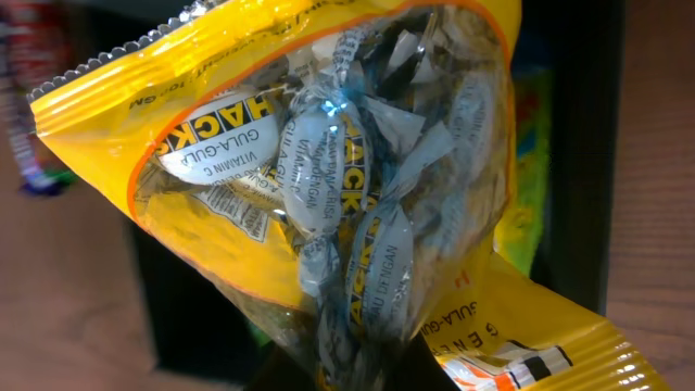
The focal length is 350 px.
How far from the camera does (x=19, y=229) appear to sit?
334 mm

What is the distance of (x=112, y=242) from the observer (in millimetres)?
291

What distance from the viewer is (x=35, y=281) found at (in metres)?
0.34

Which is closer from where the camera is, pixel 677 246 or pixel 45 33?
pixel 677 246

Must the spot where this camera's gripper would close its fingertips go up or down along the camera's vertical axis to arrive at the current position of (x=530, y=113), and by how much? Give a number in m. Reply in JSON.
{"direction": "up", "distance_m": 0.070}

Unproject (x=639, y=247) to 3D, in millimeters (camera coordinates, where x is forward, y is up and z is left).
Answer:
(165, -25, -140)

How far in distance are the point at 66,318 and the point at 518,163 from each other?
41.6 centimetres

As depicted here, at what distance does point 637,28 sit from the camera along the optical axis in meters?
0.15

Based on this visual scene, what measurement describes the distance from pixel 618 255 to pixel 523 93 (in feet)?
0.30

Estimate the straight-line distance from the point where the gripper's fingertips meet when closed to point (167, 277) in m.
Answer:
0.13

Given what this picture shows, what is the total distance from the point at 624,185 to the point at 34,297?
49.3 cm

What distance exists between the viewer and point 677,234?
0.16 metres

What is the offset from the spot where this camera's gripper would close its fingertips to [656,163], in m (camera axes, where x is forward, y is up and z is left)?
(0.061, 0.048, -0.140)

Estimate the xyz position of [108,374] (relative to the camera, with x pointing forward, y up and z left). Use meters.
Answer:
(0.337, -0.174, 0.228)

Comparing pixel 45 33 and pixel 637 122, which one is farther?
pixel 45 33

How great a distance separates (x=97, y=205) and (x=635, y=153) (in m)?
0.36

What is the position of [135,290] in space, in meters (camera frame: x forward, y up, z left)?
(0.295, -0.082, 0.177)

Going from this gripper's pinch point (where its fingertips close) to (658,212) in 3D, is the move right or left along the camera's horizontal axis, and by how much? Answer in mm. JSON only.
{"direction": "right", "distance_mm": 144}

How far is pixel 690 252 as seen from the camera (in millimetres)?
159

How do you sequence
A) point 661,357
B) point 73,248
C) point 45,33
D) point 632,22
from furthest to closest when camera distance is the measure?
point 73,248 → point 45,33 → point 661,357 → point 632,22

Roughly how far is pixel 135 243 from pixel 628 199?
235 millimetres

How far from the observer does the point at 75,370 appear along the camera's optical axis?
1.165 feet

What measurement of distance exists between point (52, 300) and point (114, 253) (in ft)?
0.38

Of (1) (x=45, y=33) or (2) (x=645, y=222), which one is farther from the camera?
(1) (x=45, y=33)

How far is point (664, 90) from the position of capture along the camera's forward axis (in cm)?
15.0

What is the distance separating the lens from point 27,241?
333 millimetres

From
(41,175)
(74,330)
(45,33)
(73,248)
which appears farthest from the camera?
(74,330)
